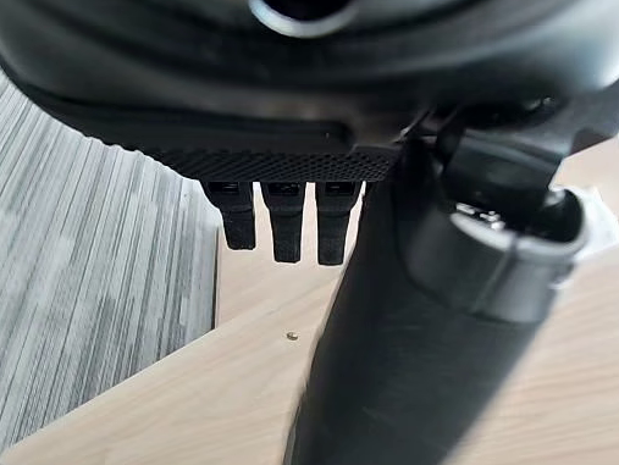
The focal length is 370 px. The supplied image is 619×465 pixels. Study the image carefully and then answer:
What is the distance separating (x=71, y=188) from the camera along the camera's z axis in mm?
791

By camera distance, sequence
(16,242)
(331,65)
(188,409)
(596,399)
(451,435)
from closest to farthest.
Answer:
(331,65), (451,435), (596,399), (188,409), (16,242)

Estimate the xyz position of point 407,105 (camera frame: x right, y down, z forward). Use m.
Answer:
(0.013, -0.017, 0.051)

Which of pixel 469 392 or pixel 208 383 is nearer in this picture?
pixel 469 392

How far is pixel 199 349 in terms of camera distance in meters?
0.293

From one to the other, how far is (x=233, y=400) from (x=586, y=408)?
277 millimetres

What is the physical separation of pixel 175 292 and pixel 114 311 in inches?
5.80

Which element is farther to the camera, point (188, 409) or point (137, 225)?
point (137, 225)

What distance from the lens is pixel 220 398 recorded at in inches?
12.80

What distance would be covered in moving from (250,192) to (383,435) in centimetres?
8.6

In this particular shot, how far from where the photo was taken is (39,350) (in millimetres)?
605

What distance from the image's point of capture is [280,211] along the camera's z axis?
0.447ft

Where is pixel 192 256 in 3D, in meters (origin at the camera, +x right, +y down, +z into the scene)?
(-0.299, 0.063, 0.941)

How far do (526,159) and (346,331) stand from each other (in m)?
0.043

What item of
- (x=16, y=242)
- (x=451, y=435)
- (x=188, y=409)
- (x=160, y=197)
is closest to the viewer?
(x=451, y=435)

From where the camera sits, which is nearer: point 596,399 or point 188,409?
point 596,399

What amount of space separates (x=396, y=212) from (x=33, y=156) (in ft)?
2.990

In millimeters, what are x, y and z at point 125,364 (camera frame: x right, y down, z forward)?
(-353, 253, 699)

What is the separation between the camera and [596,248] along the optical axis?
19.0 centimetres

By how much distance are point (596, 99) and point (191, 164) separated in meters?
0.074

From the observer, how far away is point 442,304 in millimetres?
59

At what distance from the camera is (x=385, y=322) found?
6.6 centimetres

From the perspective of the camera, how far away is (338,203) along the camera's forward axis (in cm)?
11.8
